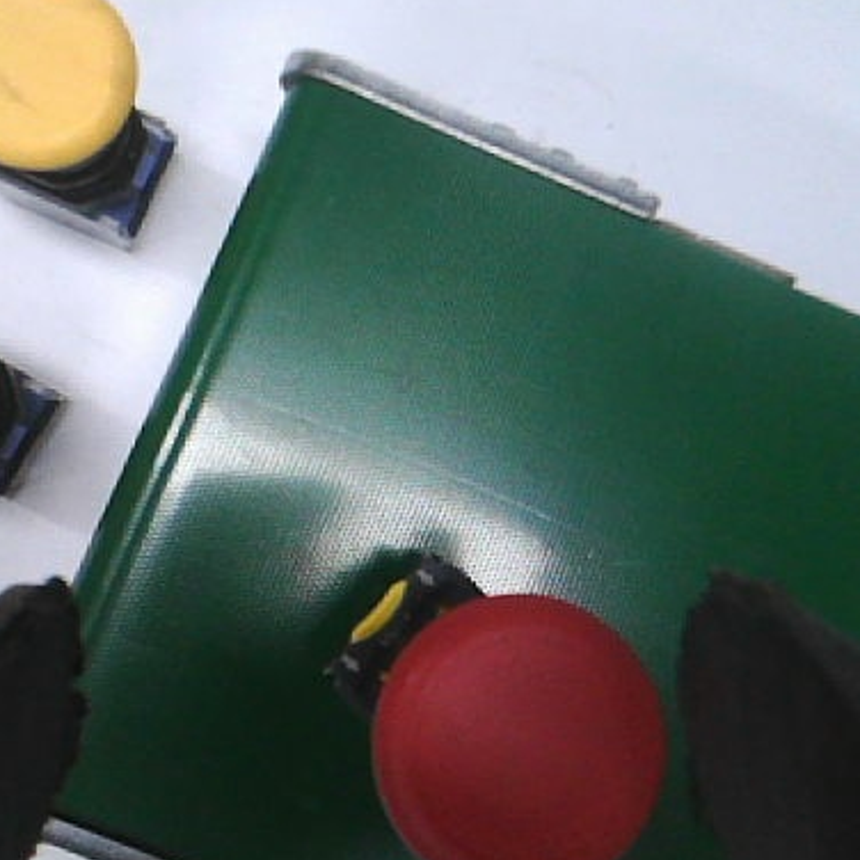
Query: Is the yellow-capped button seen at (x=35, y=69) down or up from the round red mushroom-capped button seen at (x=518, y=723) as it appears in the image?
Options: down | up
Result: up
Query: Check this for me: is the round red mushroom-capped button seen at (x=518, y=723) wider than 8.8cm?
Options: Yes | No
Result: No
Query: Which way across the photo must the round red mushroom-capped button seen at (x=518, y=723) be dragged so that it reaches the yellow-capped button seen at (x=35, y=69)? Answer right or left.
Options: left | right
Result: left
